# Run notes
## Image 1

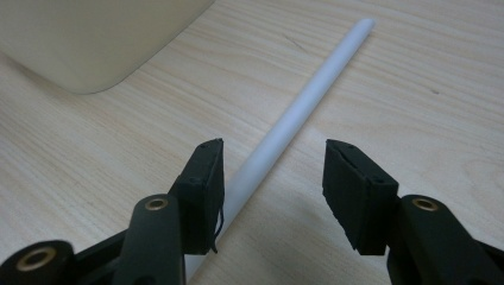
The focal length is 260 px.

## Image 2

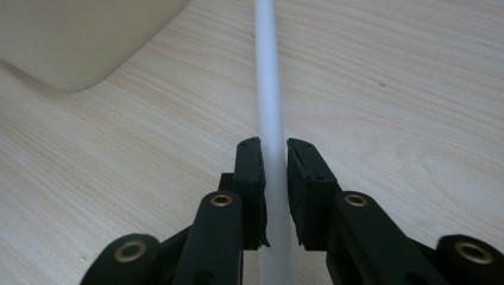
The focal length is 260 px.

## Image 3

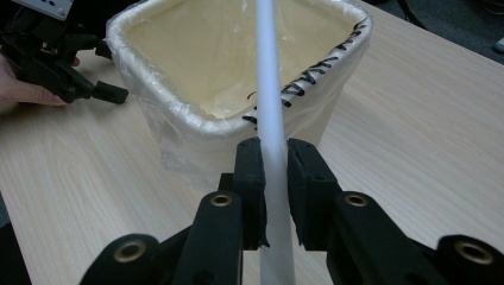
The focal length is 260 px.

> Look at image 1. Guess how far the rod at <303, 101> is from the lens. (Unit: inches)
5.6 in
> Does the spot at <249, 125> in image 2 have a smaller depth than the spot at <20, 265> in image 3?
Yes
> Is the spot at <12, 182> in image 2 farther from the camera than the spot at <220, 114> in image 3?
No
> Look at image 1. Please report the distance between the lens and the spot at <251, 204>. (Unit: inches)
4.7 in
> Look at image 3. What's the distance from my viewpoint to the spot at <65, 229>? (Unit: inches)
10.4 in
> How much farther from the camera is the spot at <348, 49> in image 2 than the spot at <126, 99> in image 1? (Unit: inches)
1.3 in
